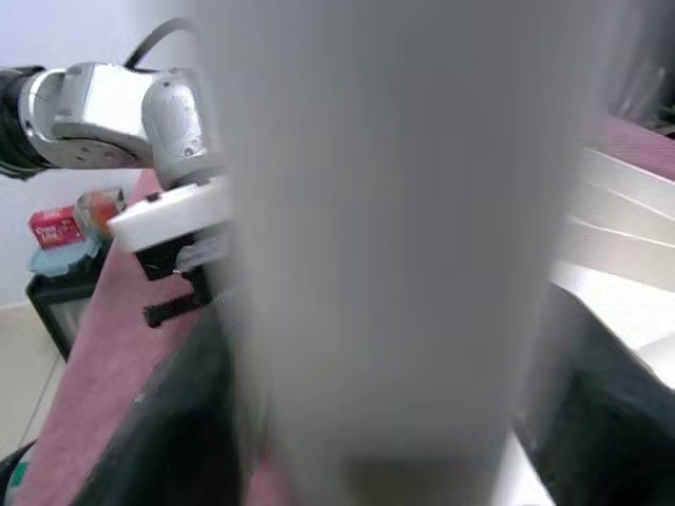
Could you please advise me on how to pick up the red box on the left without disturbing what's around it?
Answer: Please grip it gently by its sides and lift it straight up, so that the clear container next to it isn't knocked.
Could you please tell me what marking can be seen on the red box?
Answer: The red box has white lettering printed on it.
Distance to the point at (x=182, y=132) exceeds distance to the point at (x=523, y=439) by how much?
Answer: ~152 mm
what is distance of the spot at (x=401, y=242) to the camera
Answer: ~60 mm
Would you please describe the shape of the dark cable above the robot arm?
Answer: A curved arc
